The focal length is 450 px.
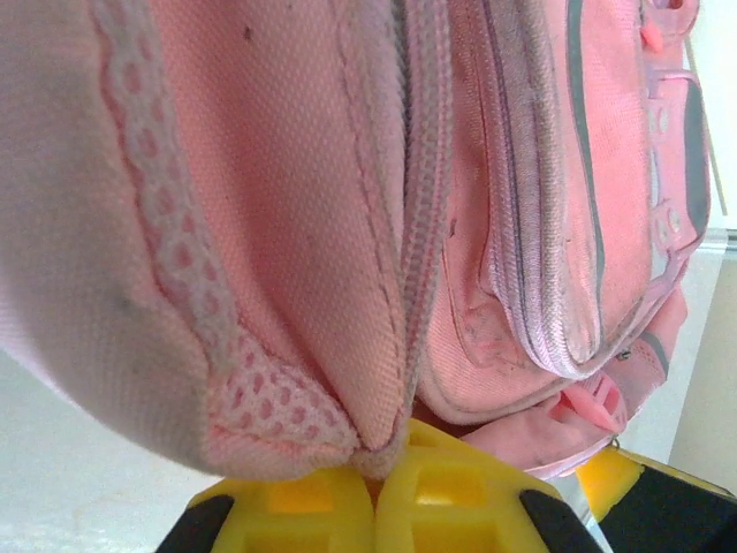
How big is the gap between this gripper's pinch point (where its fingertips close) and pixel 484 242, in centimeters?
5.6

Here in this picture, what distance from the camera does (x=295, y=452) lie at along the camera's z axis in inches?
2.45

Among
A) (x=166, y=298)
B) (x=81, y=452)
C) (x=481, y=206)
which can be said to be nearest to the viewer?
(x=166, y=298)

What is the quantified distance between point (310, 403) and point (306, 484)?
1.2 cm

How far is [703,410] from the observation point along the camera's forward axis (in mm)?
672

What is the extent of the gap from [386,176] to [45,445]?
13.9 cm

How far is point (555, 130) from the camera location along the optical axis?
0.099 metres

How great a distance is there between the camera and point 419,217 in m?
0.070

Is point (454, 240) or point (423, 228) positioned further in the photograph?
point (454, 240)

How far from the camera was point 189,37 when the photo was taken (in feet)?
0.192

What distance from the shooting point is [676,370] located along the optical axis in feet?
1.984

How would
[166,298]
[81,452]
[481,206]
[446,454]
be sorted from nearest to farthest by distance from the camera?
1. [166,298]
2. [446,454]
3. [481,206]
4. [81,452]

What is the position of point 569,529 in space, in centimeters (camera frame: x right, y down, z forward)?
(2.5, 3.2, 5.5)

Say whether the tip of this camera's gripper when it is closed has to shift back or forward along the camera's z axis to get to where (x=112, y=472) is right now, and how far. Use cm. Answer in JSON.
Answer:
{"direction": "forward", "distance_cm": 5.5}

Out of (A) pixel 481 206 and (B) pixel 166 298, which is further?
(A) pixel 481 206

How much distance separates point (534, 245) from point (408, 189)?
0.053m

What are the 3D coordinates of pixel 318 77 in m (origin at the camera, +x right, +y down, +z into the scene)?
(-0.007, -0.025, 0.059)

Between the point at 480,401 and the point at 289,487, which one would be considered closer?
the point at 289,487

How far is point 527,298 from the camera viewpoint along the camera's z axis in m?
0.116

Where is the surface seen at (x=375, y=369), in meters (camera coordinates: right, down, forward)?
(0.001, 0.014, 0.066)

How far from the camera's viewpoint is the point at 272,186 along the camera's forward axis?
63 mm

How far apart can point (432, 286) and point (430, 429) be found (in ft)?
0.100

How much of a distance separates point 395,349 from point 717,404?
0.810 metres

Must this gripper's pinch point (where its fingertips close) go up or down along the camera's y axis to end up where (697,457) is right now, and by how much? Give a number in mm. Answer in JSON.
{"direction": "down", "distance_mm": 232}

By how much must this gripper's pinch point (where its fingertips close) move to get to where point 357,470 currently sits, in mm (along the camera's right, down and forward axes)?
(-3, -5, -25)

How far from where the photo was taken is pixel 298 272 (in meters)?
0.065

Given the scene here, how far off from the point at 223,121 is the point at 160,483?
14.7 cm
